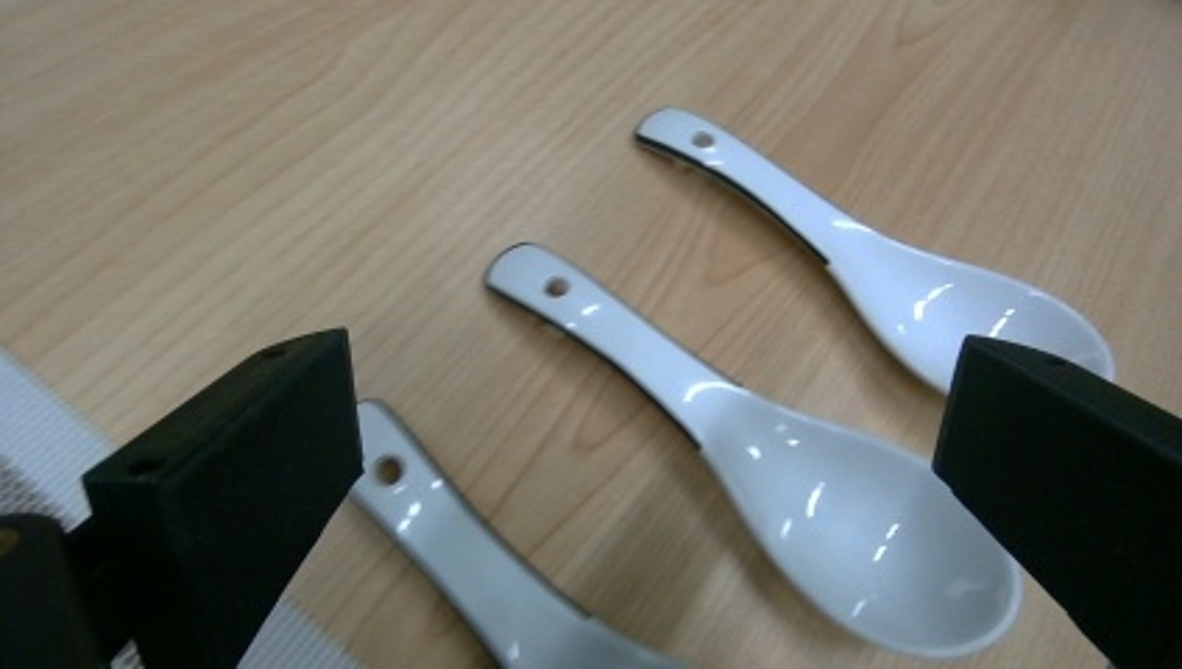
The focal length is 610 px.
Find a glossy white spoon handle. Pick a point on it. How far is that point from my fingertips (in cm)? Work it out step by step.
Where the fingertips would meet: at (642, 375), depth ≈ 11.4 cm
Glossy white spoon handle: at (531, 277), depth ≈ 15.0 cm
Ahead = object depth - fingertip depth = 15.0 - 11.4 = 3.6 cm
Right of the fingertips ≈ -2.5 cm
Down from the fingertips ≈ -2.2 cm
Distance = sqrt(ahead^2 + right^2 + down^2) = sqrt(3.6^2 + (-2.5)^2 + (-2.2)^2) = 4.9 cm
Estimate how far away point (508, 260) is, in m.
0.155
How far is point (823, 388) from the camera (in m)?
0.157
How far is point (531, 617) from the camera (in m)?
0.117
